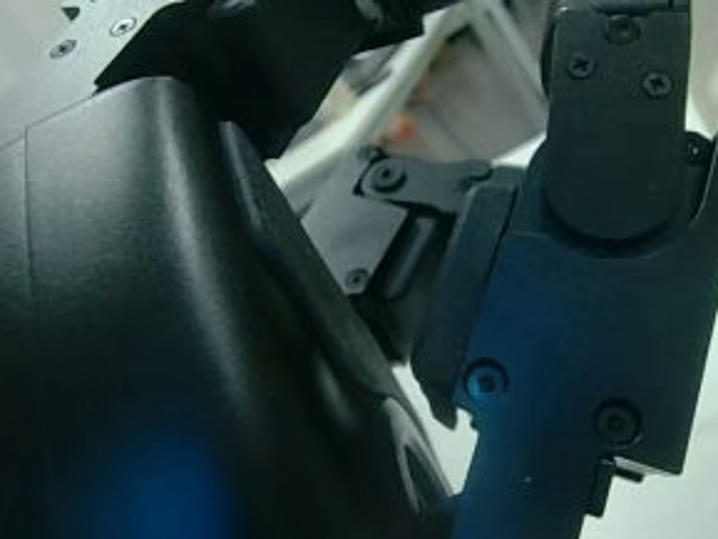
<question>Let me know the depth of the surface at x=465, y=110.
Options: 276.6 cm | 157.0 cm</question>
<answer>276.6 cm</answer>
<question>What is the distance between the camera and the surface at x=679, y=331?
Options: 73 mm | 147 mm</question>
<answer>73 mm</answer>
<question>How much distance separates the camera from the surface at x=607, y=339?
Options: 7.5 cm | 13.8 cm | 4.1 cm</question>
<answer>7.5 cm</answer>
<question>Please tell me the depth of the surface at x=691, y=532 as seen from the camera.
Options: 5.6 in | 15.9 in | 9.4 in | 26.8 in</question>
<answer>9.4 in</answer>
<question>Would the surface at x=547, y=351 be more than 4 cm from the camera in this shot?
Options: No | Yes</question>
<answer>Yes</answer>
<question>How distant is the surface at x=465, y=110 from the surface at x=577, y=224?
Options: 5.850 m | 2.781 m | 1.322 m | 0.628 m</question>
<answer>2.781 m</answer>
